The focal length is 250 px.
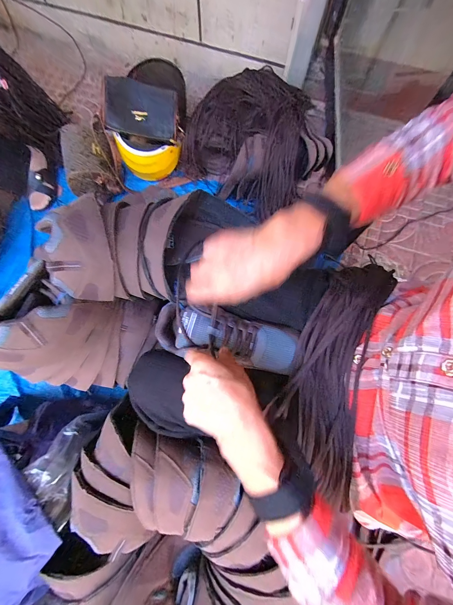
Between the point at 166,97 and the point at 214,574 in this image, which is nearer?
the point at 214,574

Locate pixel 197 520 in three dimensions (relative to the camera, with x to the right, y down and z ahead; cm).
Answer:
(-4.1, 30.8, 35.4)

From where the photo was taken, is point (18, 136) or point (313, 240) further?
point (18, 136)

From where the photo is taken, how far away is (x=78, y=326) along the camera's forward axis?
0.365 meters

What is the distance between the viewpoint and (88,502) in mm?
364

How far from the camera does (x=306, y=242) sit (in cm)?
25.4

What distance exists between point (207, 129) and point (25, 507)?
1.005 metres

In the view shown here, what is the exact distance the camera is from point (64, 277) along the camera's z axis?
33.9cm

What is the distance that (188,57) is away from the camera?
1.003 metres

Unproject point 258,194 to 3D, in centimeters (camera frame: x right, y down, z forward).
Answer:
(10.7, -36.1, 83.6)

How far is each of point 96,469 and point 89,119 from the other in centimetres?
118.7

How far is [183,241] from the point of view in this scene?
43.3 centimetres

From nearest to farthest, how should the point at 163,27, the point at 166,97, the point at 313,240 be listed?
the point at 313,240 < the point at 166,97 < the point at 163,27

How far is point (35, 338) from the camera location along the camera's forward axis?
0.331 metres

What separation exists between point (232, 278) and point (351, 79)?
4.464 feet

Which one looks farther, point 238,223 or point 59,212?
point 238,223

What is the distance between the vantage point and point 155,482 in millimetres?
356

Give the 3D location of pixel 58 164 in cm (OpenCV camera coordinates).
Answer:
(-61.6, -50.5, 91.4)

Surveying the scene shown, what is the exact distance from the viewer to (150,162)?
809mm

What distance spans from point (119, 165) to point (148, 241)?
2.211 feet

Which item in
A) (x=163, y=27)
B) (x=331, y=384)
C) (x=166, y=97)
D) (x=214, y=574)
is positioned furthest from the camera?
(x=163, y=27)

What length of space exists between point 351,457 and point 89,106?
4.687ft

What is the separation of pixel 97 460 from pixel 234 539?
0.770 feet
